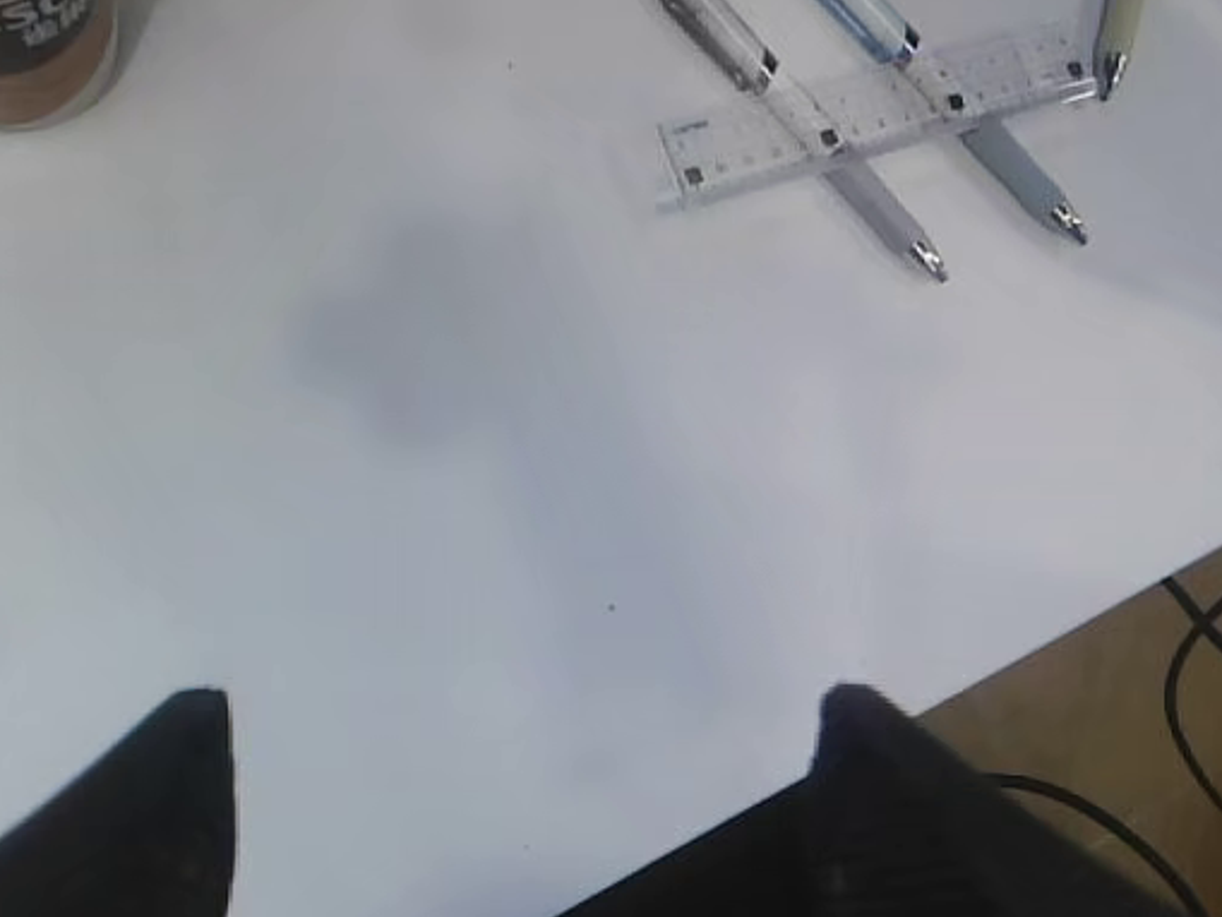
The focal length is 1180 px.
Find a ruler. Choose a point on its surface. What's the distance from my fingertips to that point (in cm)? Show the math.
Where the fingertips would meet: pixel (524, 771), depth ~ 12.0 cm
Ruler: pixel (750, 145), depth ~ 38.2 cm
Ahead = object depth - fingertip depth = 38.2 - 12.0 = 26.2 cm
Right of the fingertips ~ 7.8 cm
Down from the fingertips ~ -13.3 cm
Straight-line distance = sqrt(ahead**2 + right**2 + down**2) = sqrt(26.2**2 + 7.8**2 + (-13.3)**2) = 30.4 cm
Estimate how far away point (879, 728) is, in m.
0.107
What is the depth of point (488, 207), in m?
0.364
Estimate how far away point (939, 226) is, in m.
0.400
